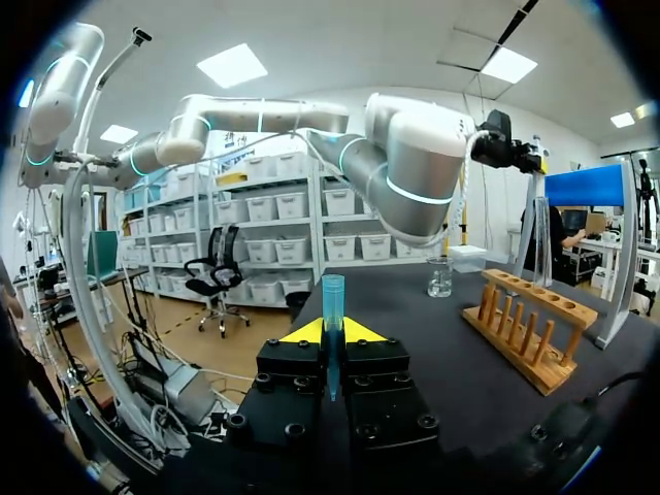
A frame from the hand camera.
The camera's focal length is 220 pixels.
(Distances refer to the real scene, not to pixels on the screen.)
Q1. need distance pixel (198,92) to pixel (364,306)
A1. Around 298.4 cm.

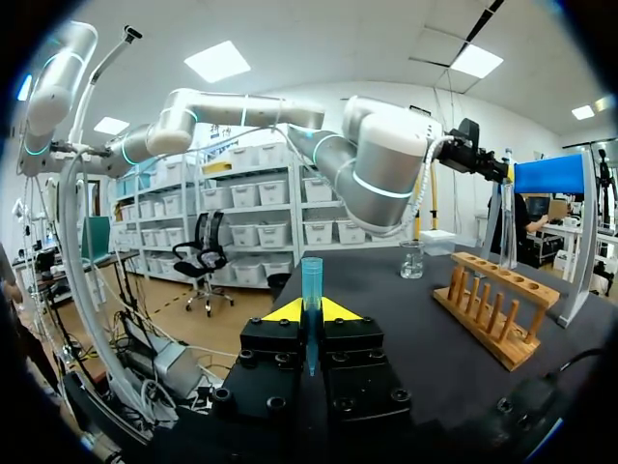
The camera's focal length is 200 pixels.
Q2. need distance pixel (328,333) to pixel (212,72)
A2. Around 270.9 cm.

